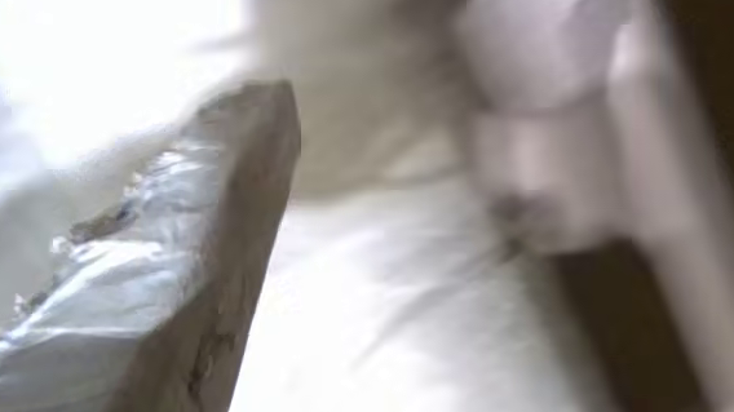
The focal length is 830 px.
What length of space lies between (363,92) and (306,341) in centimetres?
18.5

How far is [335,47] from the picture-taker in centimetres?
54.7

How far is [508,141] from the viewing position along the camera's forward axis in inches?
22.20

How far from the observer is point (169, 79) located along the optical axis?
559mm

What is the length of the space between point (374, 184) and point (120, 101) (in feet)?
0.540

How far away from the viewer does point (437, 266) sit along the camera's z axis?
0.597 metres

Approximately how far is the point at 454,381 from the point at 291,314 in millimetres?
128

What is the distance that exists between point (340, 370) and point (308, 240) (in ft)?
0.336

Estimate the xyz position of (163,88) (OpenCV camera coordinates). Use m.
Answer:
(-0.123, -0.075, 0.560)

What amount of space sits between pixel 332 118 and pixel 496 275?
16.1 centimetres

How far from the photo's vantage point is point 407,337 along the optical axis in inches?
24.26

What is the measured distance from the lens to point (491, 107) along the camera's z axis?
21.90 inches

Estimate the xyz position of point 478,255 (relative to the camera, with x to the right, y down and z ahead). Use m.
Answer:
(0.080, 0.035, 0.593)

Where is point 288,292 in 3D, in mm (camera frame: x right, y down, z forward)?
(-50, 59, 606)

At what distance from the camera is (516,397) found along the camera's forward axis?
0.632 meters

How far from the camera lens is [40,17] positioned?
0.549m

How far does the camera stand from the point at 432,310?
1.995ft
